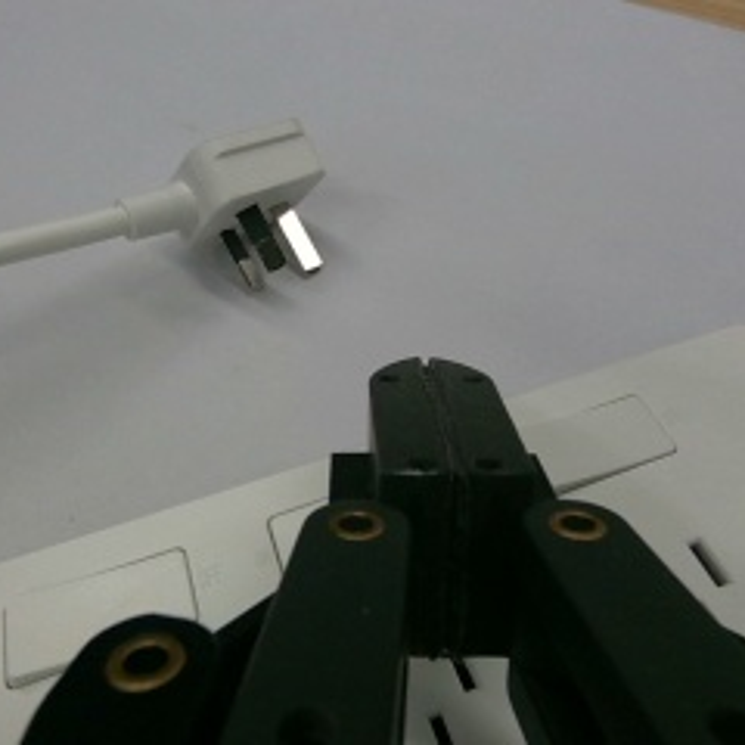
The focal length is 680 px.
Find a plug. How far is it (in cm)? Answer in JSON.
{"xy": [249, 172], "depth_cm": 16.4}
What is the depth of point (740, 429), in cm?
12.3
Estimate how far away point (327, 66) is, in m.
0.26
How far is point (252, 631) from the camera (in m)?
0.06
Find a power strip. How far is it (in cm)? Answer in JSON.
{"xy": [693, 436], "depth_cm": 12.3}
